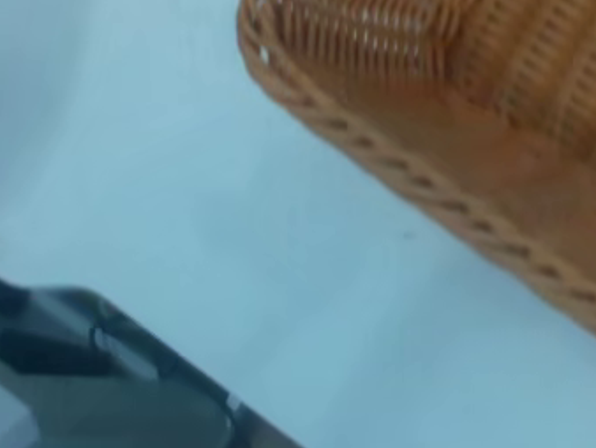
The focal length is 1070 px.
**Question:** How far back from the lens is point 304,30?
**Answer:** I'd say 39.3 cm.

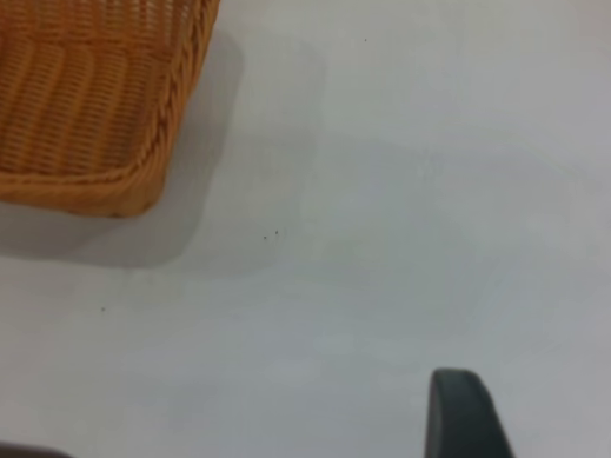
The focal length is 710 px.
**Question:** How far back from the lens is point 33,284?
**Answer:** I'd say 44.2 cm.

